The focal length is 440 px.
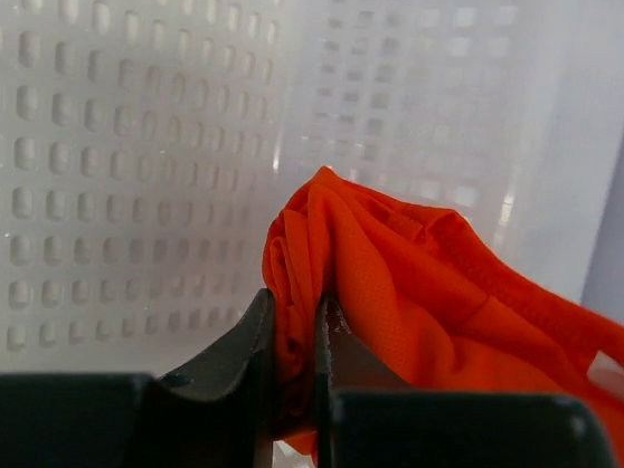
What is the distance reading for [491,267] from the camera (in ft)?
0.600

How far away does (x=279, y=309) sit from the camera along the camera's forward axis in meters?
0.125

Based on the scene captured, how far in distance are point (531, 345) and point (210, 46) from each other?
0.574 ft

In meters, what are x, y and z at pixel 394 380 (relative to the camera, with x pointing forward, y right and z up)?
(0.078, 0.015, -0.026)

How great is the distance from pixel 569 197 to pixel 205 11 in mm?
418

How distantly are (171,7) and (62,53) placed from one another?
0.043m

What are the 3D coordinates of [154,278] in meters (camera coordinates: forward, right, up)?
(0.182, -0.065, -0.019)

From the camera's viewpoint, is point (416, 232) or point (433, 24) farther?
point (433, 24)

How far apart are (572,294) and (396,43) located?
1.438 feet

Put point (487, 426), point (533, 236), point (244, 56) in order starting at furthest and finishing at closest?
point (533, 236)
point (244, 56)
point (487, 426)

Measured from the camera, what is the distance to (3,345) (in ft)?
0.498

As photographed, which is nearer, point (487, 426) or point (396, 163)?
point (487, 426)

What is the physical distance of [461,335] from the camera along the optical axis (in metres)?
0.168

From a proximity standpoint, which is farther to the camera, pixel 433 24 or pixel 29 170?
pixel 433 24

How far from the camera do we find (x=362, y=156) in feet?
0.796

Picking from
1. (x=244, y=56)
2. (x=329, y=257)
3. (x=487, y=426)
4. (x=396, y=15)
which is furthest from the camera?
(x=396, y=15)

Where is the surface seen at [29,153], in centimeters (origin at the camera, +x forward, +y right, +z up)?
(14.4, -9.2, 2.6)

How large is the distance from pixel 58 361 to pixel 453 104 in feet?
0.849

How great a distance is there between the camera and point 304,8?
0.652 ft

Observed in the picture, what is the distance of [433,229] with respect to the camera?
175 millimetres

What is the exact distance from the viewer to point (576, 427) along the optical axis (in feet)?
0.101

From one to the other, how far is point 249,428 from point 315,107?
0.556 feet

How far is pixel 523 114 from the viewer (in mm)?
345
